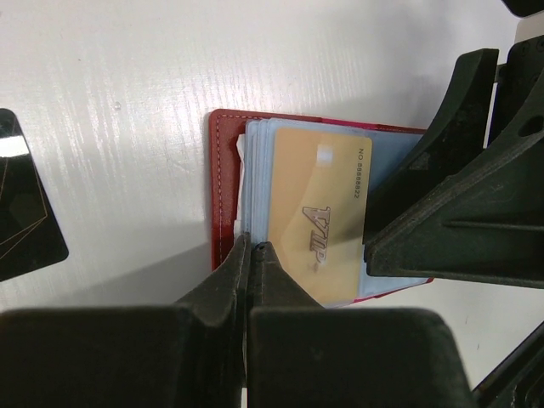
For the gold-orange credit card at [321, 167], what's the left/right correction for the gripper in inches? right: 1.1 inches
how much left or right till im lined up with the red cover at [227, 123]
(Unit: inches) left: 0.5 inches
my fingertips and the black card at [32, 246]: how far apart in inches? 3.3 inches
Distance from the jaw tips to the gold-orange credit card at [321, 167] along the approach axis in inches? 1.3 inches
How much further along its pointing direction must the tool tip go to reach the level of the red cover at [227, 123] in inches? 1.6 inches
